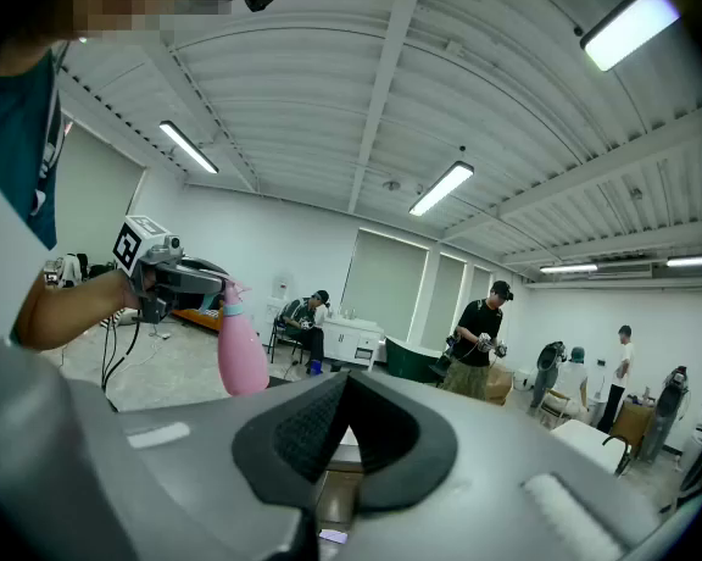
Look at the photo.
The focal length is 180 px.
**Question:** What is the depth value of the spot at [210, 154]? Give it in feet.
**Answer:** 7.6 feet

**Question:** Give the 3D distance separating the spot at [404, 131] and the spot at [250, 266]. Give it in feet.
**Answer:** 11.3 feet

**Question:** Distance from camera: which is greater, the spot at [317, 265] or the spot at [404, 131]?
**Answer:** the spot at [317, 265]

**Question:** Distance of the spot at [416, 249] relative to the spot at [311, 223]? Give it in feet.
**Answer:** 7.6 feet

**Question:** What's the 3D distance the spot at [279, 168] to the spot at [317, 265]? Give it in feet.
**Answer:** 6.2 feet

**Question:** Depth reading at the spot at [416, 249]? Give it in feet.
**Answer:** 12.9 feet

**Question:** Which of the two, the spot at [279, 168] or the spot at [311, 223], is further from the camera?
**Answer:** the spot at [311, 223]

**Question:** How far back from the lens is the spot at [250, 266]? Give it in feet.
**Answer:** 11.3 feet

